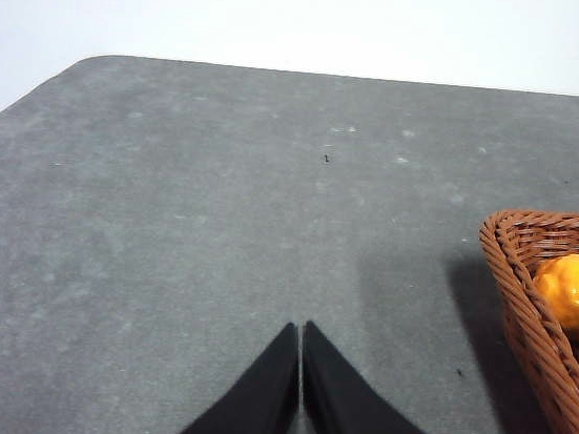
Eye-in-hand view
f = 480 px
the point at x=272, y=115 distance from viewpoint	57.4 centimeters
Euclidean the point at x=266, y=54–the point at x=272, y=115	18.6 centimeters
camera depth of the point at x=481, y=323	30.1 centimeters
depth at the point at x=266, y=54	71.4 centimeters
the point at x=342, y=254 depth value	35.2 centimeters
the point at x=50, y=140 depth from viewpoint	47.4 centimeters
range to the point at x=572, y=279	25.0 centimeters
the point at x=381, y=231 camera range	38.0 centimeters
